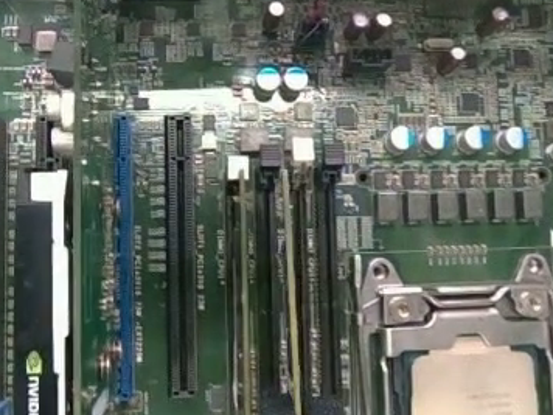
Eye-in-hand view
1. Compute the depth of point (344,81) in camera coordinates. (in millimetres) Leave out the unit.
216
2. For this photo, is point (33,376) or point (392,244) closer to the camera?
point (33,376)
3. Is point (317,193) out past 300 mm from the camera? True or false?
False.
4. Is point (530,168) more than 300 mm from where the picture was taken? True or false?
False.
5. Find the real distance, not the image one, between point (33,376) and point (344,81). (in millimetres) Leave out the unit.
139
